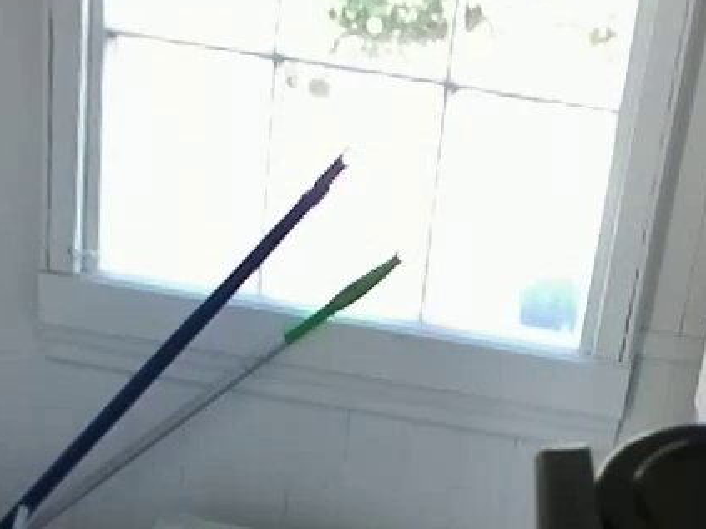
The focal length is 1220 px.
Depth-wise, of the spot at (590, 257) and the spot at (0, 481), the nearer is the spot at (590, 257).
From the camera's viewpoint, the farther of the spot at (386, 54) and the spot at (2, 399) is the spot at (2, 399).
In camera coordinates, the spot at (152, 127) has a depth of 1.65 metres.
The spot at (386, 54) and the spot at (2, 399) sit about 0.74 metres from each other.
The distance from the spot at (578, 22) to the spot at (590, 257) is 0.29 metres.
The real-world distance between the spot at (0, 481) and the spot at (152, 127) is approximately 0.58 metres.
